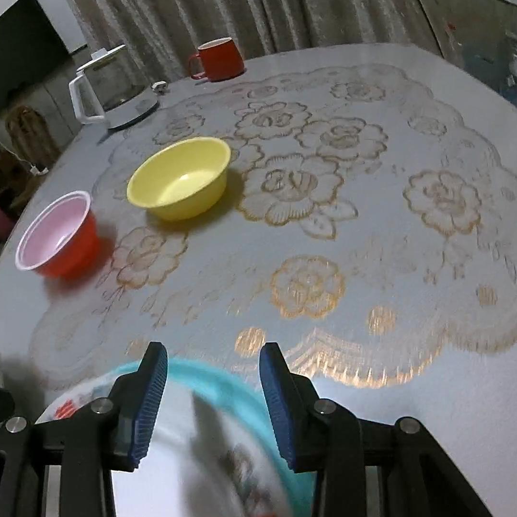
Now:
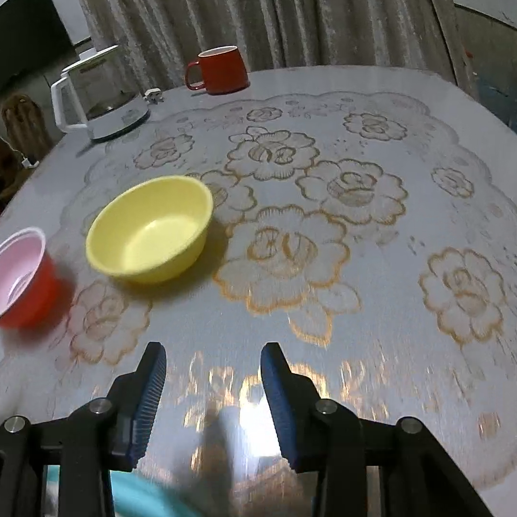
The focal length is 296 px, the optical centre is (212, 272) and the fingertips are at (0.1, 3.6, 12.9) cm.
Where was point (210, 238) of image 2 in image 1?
[229, 182]
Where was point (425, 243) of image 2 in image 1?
[405, 168]
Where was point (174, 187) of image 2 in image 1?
[196, 147]
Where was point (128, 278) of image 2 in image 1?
[165, 216]
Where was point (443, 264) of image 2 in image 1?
[422, 181]
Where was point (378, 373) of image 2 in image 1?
[380, 257]
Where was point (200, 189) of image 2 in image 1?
[218, 143]
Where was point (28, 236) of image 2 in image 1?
[72, 199]
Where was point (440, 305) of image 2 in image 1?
[423, 209]
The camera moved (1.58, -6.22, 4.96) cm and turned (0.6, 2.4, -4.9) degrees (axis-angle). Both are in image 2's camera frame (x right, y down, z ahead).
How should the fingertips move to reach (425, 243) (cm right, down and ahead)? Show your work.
Match in image 1: (405, 168)
Lens distortion: too large to triangulate
Depth ≈ 20.0 cm
Right of the camera ≈ 17.8 cm
Down from the camera ≈ -2.4 cm
Offset = (right, down, depth) - fingertips = (17.8, -2.4, 20.0) - (0.1, 3.6, 12.9) = (17.7, -6.0, 7.1) cm
Is that point where the fingertips would close? no
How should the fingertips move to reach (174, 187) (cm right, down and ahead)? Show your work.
Match in image 1: (196, 147)
Lens distortion: too large to triangulate
Depth ≈ 26.8 cm
Right of the camera ≈ -3.6 cm
Down from the camera ≈ -7.9 cm
Offset = (right, down, depth) - fingertips = (-3.6, -7.9, 26.8) - (0.1, 3.6, 12.9) = (-3.7, -11.5, 13.9) cm
Is that point where the fingertips would close? no
